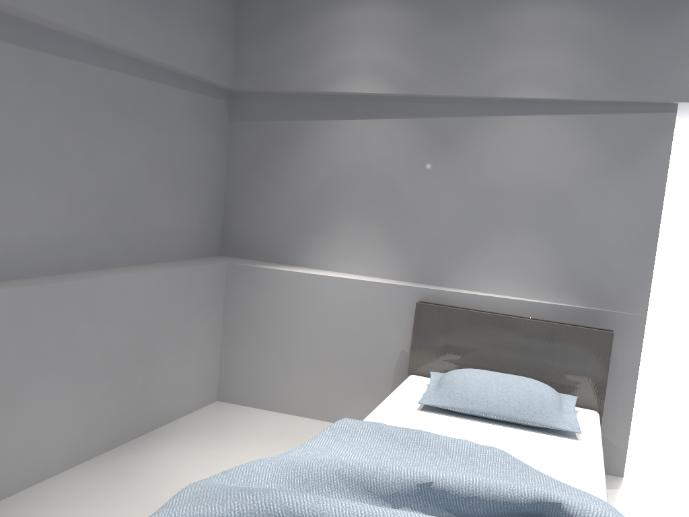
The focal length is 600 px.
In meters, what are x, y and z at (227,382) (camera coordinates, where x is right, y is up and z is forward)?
(-0.75, -0.79, 3.82)

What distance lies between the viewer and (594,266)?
3226mm

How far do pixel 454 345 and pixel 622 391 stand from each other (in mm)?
920

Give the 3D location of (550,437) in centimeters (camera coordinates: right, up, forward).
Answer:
(89, -78, 260)

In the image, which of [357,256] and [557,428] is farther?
[357,256]

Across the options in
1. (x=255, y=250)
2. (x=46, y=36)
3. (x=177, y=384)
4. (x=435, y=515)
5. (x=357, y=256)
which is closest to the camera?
(x=435, y=515)

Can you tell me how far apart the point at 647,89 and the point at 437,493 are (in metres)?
2.38

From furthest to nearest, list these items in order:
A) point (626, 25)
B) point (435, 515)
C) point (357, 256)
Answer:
point (357, 256) > point (626, 25) > point (435, 515)

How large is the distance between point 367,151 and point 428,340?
120 cm

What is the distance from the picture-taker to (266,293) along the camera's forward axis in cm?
370

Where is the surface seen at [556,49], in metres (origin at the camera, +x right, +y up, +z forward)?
(1.13, 1.11, 3.17)

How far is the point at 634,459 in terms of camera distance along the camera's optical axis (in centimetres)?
351

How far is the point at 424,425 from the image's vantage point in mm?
2617

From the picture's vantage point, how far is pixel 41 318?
2.57m

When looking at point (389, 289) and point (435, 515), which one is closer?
point (435, 515)

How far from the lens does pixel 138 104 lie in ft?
10.4

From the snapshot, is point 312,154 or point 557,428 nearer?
point 557,428

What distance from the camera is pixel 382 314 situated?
352cm

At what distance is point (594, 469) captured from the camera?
2316mm

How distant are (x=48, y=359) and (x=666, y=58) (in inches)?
129

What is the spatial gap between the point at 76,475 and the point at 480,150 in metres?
2.66

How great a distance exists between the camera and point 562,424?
8.67 ft

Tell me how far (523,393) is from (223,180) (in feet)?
7.75
